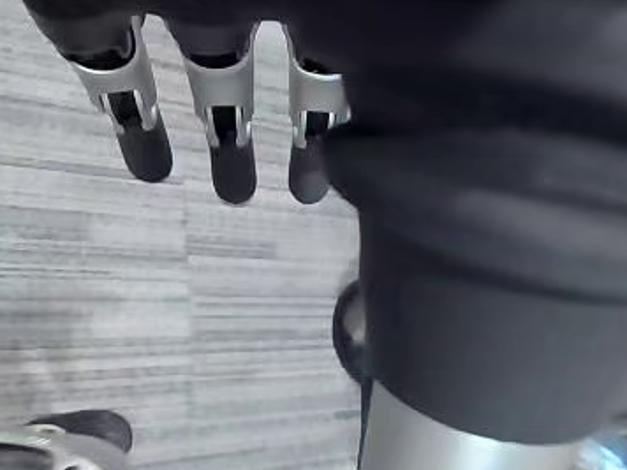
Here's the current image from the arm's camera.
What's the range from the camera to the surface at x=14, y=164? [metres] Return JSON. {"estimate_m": 0.541}
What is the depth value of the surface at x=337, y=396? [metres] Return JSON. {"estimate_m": 0.655}
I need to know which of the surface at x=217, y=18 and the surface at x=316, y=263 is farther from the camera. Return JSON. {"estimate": "surface at x=316, y=263"}
